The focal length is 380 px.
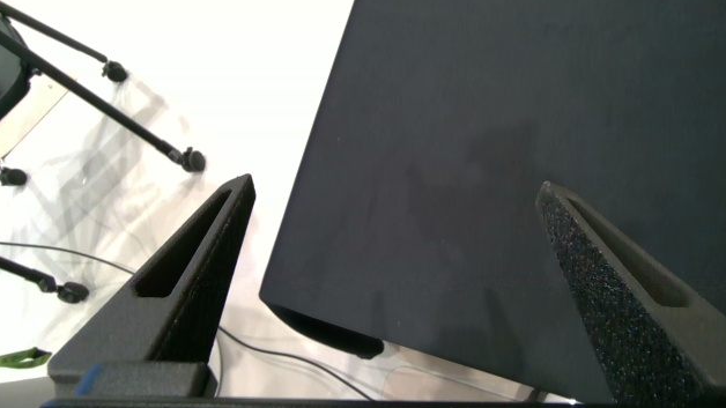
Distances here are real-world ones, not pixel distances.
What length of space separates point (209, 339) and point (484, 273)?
11.17 inches

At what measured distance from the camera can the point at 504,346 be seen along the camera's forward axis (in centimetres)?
31.2

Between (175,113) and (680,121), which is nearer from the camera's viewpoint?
(680,121)

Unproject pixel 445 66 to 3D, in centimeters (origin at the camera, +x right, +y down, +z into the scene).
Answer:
(8.8, -14.6, 39.7)

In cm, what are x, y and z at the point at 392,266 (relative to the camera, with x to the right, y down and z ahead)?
(2.8, 5.9, 35.6)

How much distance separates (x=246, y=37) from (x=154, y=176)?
63.4 centimetres

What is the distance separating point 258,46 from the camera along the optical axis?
55.29 inches

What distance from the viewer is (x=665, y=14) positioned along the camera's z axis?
34.9 cm

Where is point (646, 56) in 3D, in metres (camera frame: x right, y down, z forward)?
(0.264, -0.138, 0.343)

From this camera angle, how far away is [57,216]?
1.504m

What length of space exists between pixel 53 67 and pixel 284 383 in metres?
1.106

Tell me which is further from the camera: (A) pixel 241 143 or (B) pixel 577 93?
(A) pixel 241 143

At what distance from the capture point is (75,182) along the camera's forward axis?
5.017 feet

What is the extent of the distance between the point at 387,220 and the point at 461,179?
0.081 metres

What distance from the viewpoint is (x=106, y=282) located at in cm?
133.5

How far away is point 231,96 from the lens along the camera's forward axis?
1379 mm

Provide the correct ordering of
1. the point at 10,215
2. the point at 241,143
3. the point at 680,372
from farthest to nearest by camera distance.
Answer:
1. the point at 10,215
2. the point at 241,143
3. the point at 680,372

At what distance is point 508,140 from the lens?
358mm

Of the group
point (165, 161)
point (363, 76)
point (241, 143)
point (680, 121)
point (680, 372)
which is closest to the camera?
point (680, 372)

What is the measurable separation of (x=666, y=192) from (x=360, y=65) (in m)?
0.319

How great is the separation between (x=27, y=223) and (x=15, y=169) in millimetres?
298

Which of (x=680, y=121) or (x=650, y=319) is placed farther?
(x=680, y=121)

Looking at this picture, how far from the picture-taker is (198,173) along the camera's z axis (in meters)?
1.338
